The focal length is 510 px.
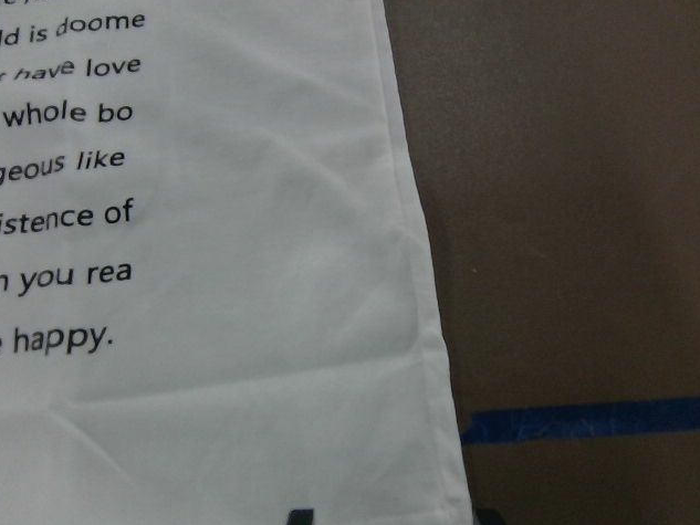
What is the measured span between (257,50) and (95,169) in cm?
7.9

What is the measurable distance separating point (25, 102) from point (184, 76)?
0.064m

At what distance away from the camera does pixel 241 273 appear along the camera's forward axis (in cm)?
18.0

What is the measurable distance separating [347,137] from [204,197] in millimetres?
58

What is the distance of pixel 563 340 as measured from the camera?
0.555 ft

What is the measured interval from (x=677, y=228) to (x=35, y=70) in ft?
0.838

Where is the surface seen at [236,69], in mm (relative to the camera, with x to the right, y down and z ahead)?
(-46, -78, 205)

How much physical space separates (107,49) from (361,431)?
18.3cm

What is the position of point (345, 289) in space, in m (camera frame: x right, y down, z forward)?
(-0.002, 0.009, 0.176)

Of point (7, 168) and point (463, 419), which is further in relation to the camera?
point (7, 168)

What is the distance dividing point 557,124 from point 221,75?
0.133 meters

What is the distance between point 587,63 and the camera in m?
0.201

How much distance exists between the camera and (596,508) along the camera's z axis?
0.505ft

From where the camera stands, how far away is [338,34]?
8.18 inches

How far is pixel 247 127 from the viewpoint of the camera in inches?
7.75

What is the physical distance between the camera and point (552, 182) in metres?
0.186

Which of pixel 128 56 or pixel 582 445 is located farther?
pixel 128 56

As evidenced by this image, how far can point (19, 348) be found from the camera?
0.575ft

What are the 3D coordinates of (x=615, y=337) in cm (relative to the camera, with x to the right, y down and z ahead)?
(8.8, 2.5, 16.9)

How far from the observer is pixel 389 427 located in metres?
0.161
